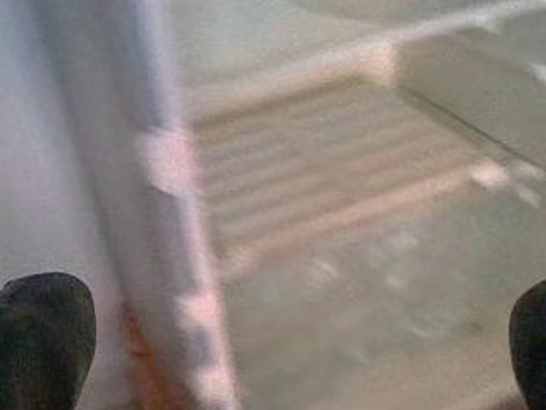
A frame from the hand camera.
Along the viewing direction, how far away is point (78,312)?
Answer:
The depth of point (78,312) is 91 mm.
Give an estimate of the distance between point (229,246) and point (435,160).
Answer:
From point (229,246) to point (435,160) it is 229 mm.
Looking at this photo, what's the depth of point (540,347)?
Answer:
From the lens, point (540,347) is about 92 mm away.
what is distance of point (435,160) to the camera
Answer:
Point (435,160) sits 652 mm from the camera.
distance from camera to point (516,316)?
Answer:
Seen from the camera, point (516,316) lies at a depth of 107 mm.
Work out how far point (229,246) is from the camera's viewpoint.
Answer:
The z-distance from the camera to point (229,246) is 548 mm.
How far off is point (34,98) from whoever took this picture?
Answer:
The camera sees point (34,98) at a depth of 805 mm.
